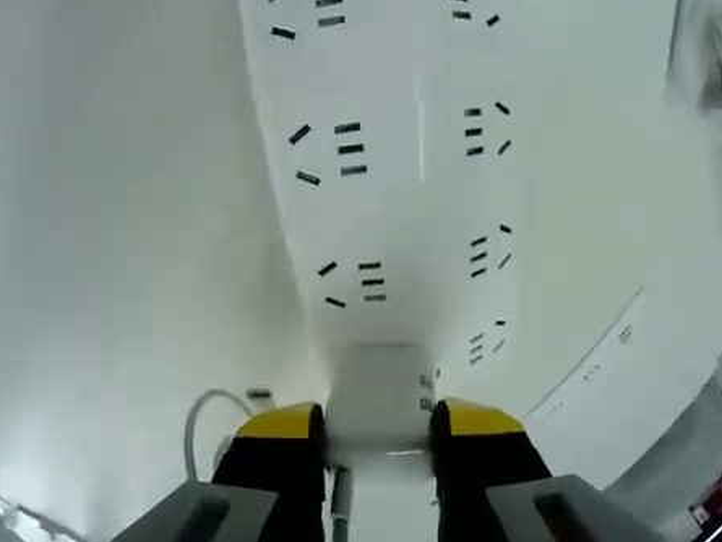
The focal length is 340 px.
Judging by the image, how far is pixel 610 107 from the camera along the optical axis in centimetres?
12.8

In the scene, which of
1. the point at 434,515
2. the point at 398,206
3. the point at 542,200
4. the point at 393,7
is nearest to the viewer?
the point at 393,7

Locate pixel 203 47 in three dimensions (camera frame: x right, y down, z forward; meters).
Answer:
(-0.059, -0.079, 0.096)

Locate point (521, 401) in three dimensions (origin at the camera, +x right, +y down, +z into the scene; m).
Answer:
(0.115, 0.097, 0.218)

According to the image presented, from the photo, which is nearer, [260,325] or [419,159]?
[419,159]

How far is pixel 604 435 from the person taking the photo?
311 millimetres

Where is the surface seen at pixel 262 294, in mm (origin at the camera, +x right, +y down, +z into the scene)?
(-43, 10, 145)

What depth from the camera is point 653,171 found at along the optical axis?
0.15 m

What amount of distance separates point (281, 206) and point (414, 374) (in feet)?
0.26

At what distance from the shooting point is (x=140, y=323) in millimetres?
141

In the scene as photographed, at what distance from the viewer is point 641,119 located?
0.437 ft

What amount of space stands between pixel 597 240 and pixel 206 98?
0.683ft

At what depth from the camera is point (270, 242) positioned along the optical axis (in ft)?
0.44

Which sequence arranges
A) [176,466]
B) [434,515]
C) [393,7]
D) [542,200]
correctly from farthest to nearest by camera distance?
[434,515] > [176,466] > [542,200] > [393,7]

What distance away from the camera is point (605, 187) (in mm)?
149

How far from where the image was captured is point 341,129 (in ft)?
0.34

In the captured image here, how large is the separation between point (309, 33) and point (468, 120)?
6.0 cm

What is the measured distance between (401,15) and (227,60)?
0.06 meters

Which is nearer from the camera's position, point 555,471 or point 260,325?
point 260,325

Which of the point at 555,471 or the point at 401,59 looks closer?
the point at 401,59

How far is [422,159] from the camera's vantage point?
108 mm

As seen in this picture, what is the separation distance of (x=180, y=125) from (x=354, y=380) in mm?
115

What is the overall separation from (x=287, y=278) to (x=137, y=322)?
0.266 feet
